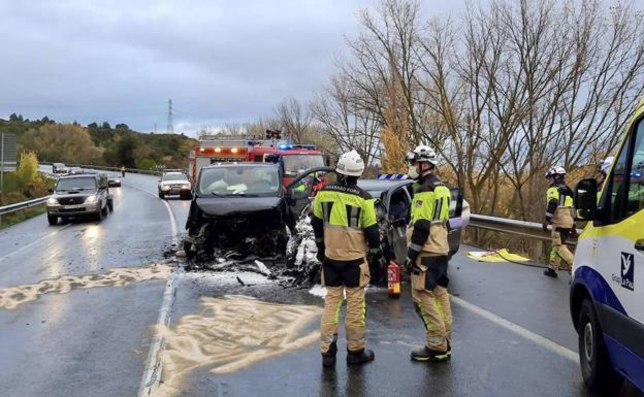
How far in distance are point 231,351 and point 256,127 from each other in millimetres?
73037

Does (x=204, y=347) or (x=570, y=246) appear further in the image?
(x=570, y=246)

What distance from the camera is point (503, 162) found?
2272 centimetres

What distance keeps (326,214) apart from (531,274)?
5801 mm

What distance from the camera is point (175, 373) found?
16.3 feet

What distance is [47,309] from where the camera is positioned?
24.5 feet

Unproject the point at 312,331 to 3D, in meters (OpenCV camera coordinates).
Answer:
(-0.10, 1.42, 6.27)

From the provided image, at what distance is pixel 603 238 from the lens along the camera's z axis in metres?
4.12

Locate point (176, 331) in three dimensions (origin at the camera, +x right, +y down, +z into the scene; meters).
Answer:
(-1.56, 1.42, 6.29)

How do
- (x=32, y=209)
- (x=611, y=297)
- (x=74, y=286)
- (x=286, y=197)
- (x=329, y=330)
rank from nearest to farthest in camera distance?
(x=611, y=297) < (x=329, y=330) < (x=74, y=286) < (x=286, y=197) < (x=32, y=209)

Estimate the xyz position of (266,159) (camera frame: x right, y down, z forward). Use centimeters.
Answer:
(-220, -153, 2300)

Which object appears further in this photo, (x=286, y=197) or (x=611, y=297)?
(x=286, y=197)

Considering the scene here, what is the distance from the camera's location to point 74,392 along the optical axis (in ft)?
15.0

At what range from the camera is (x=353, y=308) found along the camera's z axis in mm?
5148

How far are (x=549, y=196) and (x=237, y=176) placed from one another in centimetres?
596

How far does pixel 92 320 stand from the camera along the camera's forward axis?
22.5 feet

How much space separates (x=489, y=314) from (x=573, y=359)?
1734mm

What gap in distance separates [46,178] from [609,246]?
1780 inches

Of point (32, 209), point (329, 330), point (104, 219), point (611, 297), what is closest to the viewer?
point (611, 297)

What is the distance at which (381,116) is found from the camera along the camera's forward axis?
1055 inches

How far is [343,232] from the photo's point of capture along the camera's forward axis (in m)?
5.11

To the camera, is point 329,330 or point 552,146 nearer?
point 329,330

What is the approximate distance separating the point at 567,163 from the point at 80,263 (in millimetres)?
16905
